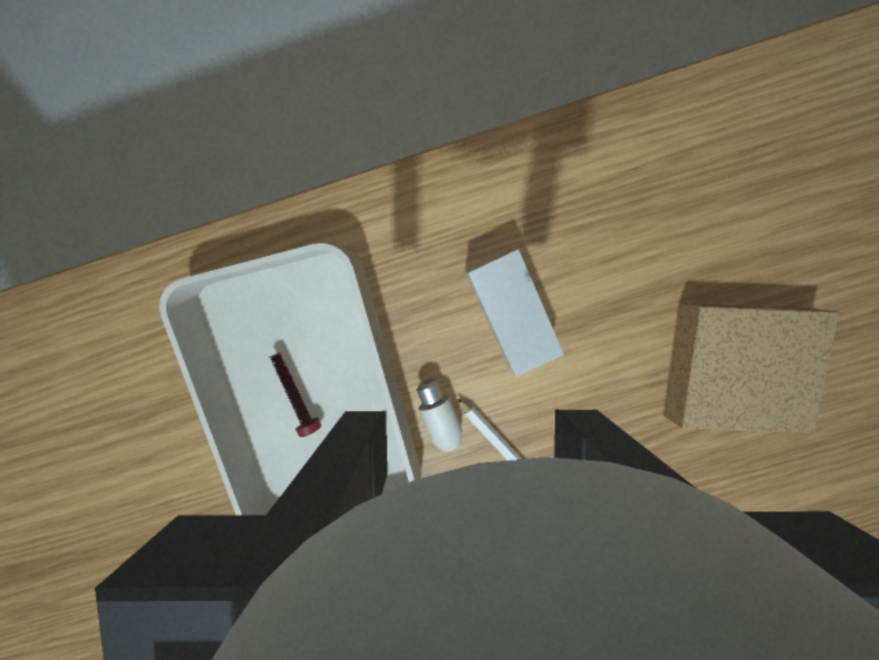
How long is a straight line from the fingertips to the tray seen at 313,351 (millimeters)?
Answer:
144
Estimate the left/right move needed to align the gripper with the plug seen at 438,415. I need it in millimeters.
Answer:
12 to the left
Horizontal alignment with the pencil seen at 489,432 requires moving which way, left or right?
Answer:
right
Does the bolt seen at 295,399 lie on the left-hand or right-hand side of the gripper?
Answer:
left
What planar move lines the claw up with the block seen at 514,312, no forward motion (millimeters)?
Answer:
31 to the right, 39 up
